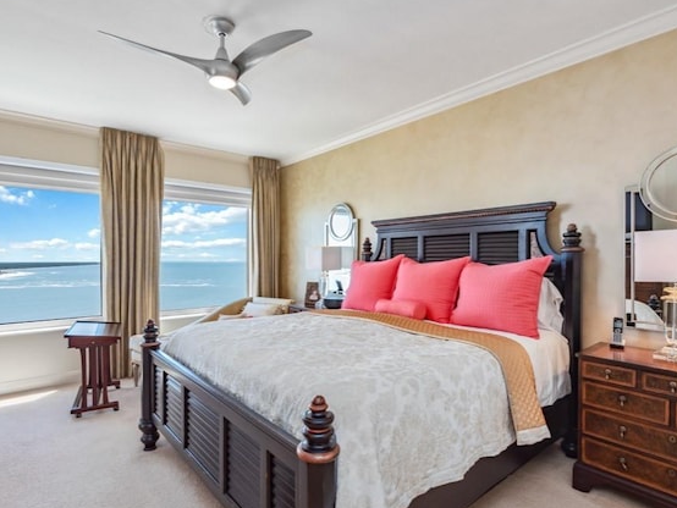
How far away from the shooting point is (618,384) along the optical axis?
210cm

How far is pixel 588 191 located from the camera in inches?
107

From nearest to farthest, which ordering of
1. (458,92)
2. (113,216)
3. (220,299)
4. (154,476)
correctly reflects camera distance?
(154,476)
(458,92)
(113,216)
(220,299)

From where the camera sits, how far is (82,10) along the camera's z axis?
222cm

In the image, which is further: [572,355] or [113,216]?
[113,216]

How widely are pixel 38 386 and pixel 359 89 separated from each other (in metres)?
4.33

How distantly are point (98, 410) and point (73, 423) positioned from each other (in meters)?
0.26

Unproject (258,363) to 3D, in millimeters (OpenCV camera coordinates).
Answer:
(-382, 521, 1835)

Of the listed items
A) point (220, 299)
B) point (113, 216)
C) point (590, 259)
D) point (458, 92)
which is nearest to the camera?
point (590, 259)

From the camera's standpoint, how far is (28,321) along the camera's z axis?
4.12 metres

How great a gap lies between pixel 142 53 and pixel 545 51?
2.82 m

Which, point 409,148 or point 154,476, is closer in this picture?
point 154,476

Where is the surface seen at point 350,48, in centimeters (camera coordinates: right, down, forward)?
(8, -140, 267)

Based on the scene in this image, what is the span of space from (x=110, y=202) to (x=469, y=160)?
375 cm

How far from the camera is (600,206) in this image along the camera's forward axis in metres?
2.68

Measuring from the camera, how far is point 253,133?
4492mm

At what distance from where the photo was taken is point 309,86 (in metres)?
3.25

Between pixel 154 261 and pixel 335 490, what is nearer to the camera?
pixel 335 490

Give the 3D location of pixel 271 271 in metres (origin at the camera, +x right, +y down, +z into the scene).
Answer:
(-0.96, 0.26, 5.58)

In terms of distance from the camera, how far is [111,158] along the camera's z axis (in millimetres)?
4259

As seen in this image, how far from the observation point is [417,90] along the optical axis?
339cm

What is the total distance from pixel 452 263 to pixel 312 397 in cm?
199

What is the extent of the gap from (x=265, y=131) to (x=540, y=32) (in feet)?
9.30
